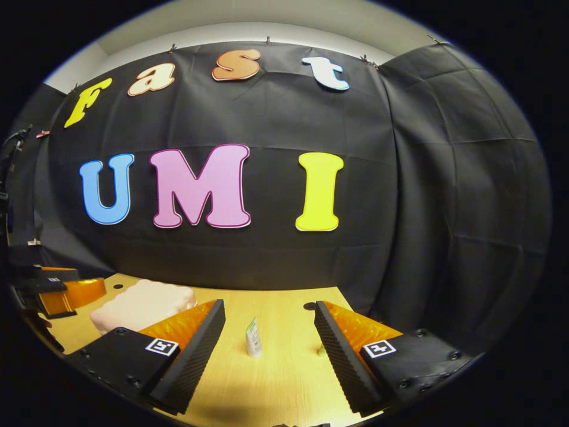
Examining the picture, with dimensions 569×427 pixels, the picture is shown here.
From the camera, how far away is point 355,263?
71.6cm

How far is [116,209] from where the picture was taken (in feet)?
1.701

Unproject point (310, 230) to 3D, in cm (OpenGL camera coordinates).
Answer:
(9.1, -6.9, -65.7)

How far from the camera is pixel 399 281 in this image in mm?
656

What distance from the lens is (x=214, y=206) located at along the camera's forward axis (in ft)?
1.932

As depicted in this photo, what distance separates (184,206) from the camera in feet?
1.889

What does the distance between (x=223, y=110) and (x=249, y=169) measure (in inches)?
10.71

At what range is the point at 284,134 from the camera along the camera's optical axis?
1.966 ft

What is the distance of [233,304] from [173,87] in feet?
3.274

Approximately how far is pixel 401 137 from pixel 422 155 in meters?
0.137

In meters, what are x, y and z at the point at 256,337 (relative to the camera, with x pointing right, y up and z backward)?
(-0.054, -0.310, -0.336)

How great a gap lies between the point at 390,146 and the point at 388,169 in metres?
0.119

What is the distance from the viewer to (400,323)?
581 millimetres

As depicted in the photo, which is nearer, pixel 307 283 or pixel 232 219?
pixel 232 219

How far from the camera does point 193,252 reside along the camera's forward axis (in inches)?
24.67

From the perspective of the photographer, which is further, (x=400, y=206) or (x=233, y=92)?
(x=400, y=206)

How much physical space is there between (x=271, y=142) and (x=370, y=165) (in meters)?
0.383

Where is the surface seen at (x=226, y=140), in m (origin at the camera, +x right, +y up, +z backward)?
(-0.186, 0.275, -0.568)

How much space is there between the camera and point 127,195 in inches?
20.53

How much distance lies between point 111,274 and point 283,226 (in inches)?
36.35
